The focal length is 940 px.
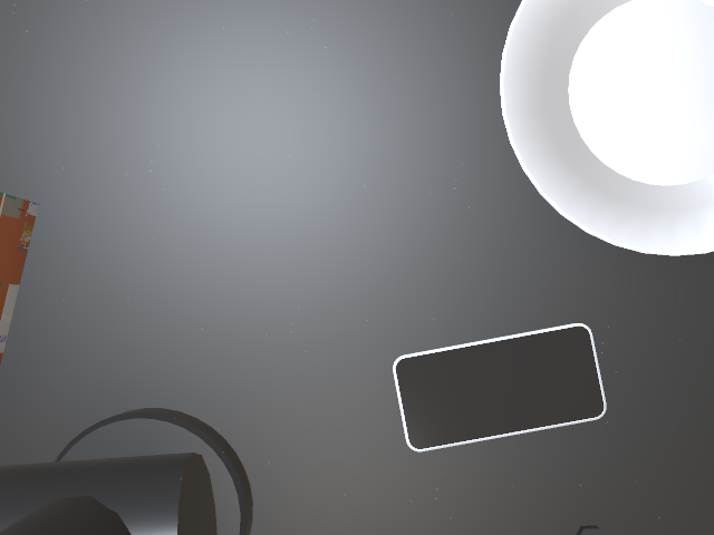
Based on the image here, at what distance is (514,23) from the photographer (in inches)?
25.88

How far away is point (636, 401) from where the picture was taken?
66.4 cm

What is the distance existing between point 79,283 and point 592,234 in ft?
1.20

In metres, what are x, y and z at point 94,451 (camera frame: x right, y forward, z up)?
(-0.179, 0.642, -0.126)

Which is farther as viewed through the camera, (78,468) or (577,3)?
(577,3)

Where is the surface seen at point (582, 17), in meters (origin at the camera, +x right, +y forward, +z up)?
(0.161, 0.670, 0.178)

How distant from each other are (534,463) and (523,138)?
8.99 inches

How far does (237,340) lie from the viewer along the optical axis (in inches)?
26.63

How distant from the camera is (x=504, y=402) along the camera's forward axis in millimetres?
659

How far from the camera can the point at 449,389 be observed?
66.1 cm

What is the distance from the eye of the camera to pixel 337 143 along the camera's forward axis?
2.231ft

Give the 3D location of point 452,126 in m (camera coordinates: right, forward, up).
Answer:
(0.069, 0.677, 0.102)

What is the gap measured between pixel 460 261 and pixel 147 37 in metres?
0.28

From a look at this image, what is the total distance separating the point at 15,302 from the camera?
2.238 feet

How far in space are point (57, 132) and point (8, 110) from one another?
4.0 centimetres

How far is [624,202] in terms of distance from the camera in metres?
0.66

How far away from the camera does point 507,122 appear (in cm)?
65.4

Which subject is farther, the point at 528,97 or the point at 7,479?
the point at 528,97

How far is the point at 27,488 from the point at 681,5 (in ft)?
1.76

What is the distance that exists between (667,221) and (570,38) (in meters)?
0.15
